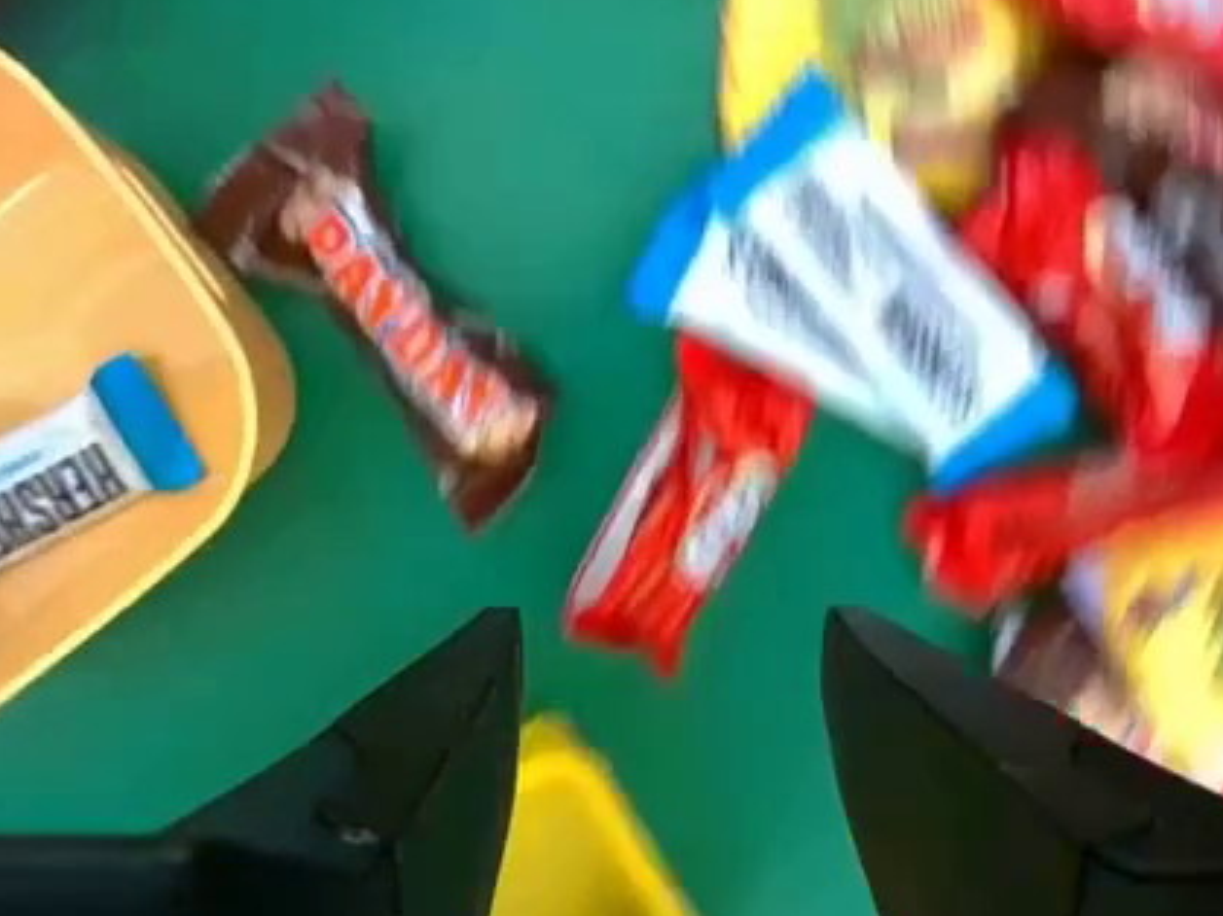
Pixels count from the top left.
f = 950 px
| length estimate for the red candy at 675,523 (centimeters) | 7.0 |
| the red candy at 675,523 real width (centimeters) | 3.1 |
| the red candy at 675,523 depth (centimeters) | 21.7 |
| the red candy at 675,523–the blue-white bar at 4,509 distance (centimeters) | 15.8 |
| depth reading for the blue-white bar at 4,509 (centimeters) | 22.2 |
